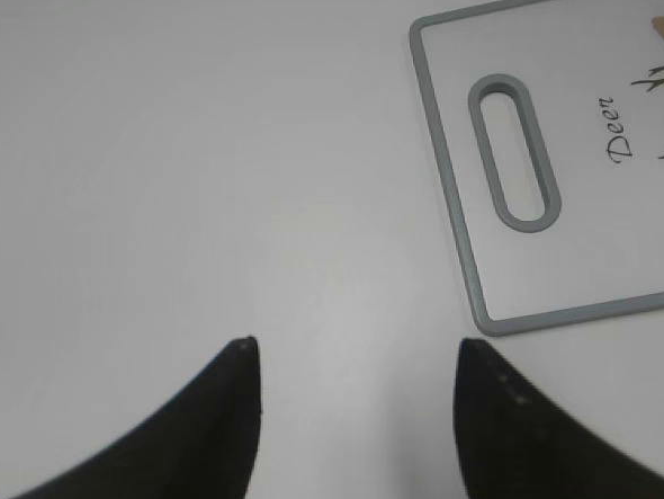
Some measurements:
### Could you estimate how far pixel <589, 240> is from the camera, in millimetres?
331mm

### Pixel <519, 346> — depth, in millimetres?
329mm

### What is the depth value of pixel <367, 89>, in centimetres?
38cm

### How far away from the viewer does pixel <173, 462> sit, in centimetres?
7cm

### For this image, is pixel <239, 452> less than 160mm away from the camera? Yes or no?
yes

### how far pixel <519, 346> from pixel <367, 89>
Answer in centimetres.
20cm

